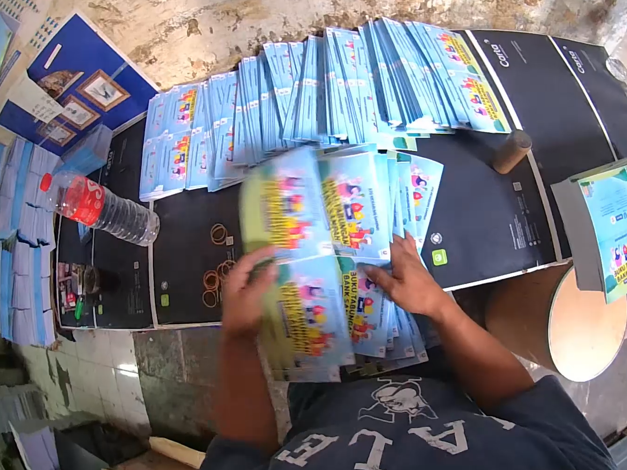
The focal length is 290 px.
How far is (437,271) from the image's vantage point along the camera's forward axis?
1.468ft

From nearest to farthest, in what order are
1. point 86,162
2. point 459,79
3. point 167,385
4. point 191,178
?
1. point 459,79
2. point 191,178
3. point 86,162
4. point 167,385

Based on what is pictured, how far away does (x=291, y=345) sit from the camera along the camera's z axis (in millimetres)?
390

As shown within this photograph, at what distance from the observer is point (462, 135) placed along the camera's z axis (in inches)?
19.13

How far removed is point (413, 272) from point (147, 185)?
0.59 metres

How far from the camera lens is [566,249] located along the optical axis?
0.39m

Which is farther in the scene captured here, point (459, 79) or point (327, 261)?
point (459, 79)

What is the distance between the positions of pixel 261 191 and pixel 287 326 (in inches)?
7.77

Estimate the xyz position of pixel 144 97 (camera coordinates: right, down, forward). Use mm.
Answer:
(-483, -381, 637)

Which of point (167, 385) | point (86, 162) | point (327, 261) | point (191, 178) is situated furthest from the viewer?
point (167, 385)

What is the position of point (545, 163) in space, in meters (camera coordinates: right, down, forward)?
(0.456, -0.146, 0.421)

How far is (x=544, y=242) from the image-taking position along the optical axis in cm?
40.4

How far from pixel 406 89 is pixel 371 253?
327 millimetres

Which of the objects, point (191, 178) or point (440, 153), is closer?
point (440, 153)

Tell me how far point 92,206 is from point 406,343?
593 mm

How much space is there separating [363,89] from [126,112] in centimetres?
70.3

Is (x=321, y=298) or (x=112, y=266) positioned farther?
(x=112, y=266)

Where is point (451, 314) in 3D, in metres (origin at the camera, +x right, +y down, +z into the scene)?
(0.187, 0.109, 0.351)

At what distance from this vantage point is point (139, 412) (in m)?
1.43

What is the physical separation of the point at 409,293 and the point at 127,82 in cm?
84.0

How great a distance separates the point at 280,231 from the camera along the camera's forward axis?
1.316 feet

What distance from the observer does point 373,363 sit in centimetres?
42.9

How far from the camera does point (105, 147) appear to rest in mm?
715
